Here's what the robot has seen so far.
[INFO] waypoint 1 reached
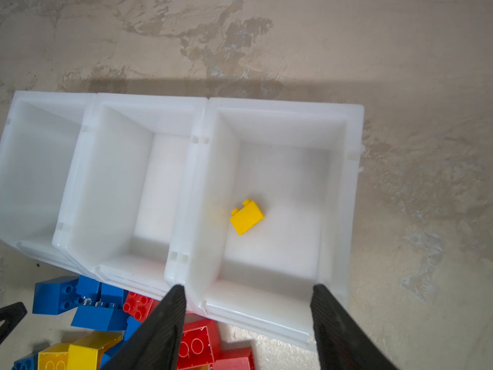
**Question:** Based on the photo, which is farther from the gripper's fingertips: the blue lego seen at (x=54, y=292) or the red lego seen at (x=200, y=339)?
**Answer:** The blue lego.

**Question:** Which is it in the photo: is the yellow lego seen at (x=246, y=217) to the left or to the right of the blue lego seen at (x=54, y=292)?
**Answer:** Right.

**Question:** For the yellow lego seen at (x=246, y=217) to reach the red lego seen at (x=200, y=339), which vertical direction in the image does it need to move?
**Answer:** Down.

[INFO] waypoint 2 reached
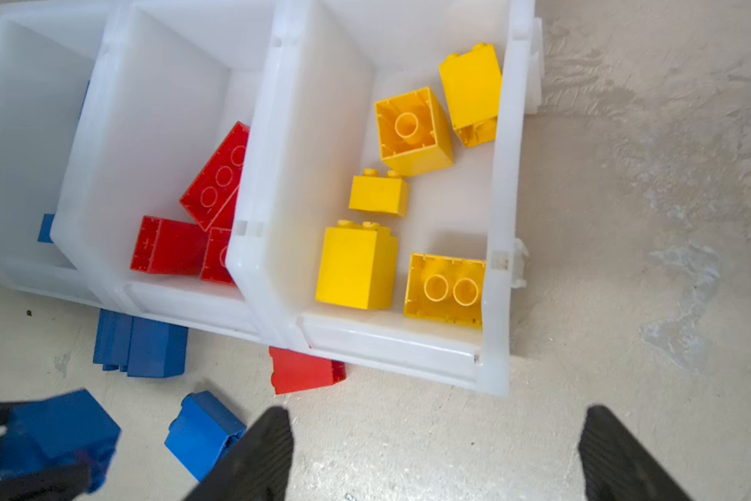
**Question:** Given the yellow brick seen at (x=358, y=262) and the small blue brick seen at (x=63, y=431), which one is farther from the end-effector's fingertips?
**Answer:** The small blue brick.

